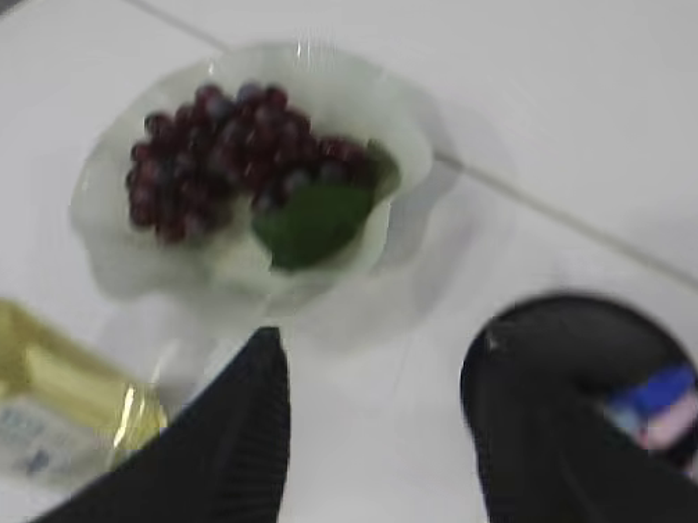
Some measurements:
Compute the distance from the fingertips to the bottle. [inches] Leave out the unit.
Answer:
8.5
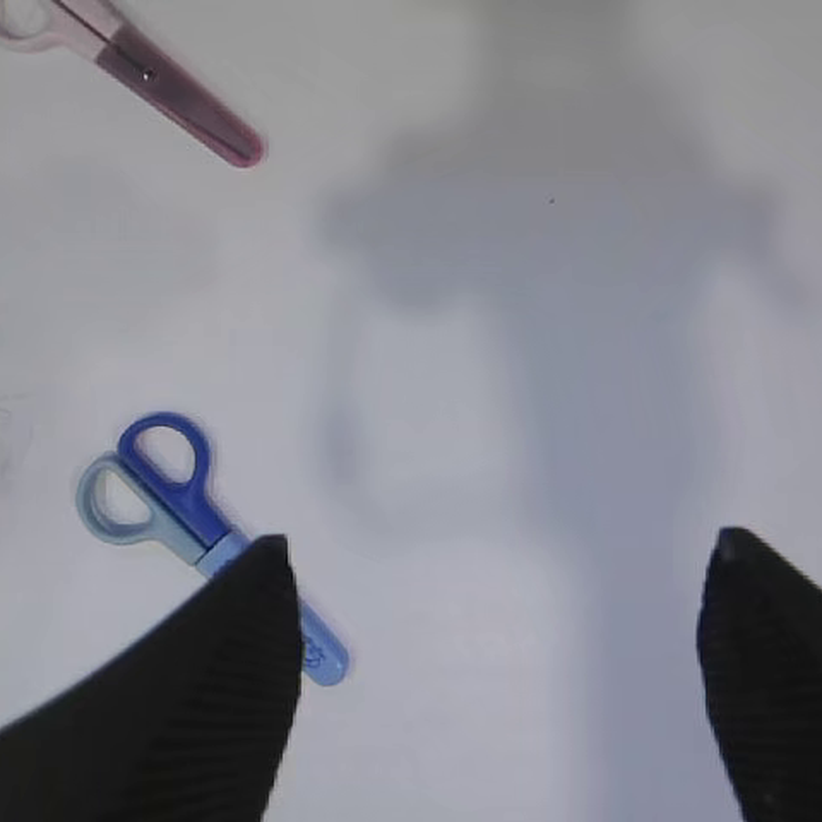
Compute the distance from the fingertips to the blue scissors at 187,523. [inches] Leave out the unit.
Answer:
8.9
